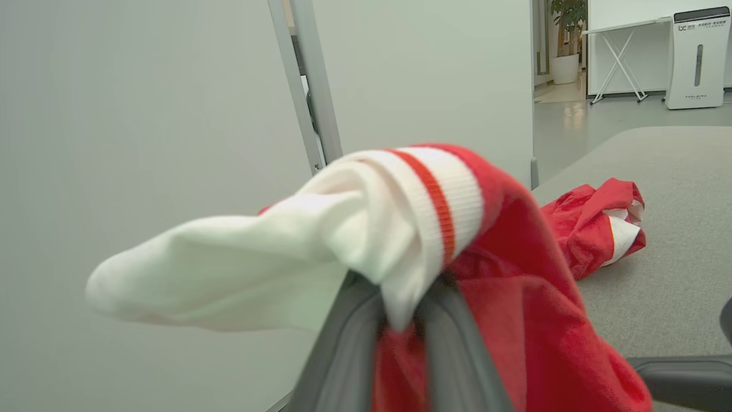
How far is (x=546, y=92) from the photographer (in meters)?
4.453

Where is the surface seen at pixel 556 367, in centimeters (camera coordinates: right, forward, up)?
(5.7, 10.4, -4.9)

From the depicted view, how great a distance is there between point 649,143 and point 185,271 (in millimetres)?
1145

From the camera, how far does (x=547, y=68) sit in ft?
14.766

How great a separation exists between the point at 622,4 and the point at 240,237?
3983 millimetres

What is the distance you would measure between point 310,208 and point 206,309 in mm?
50

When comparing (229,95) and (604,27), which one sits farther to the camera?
(604,27)

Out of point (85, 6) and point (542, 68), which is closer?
point (85, 6)

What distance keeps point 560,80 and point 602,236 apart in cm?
497.3

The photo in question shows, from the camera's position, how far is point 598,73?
3428mm

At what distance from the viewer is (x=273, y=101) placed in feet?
2.145

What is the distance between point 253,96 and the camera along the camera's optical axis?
629mm

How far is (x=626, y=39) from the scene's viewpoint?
3.100 meters

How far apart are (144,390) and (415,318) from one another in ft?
2.125

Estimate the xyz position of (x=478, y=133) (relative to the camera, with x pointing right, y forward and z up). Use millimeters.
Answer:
(353, 1114, 227)

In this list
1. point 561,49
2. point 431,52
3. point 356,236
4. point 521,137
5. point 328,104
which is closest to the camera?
point 356,236

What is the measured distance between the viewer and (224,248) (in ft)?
0.274

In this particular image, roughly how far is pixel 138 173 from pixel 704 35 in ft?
11.798

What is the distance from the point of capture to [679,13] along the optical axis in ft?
8.137

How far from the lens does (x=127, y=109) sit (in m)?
0.508

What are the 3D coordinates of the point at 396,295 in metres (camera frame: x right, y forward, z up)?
(0.006, 0.070, -0.017)

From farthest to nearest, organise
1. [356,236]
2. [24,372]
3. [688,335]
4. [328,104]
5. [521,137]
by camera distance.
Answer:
1. [521,137]
2. [328,104]
3. [24,372]
4. [688,335]
5. [356,236]

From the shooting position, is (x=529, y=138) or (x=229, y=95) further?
(x=529, y=138)
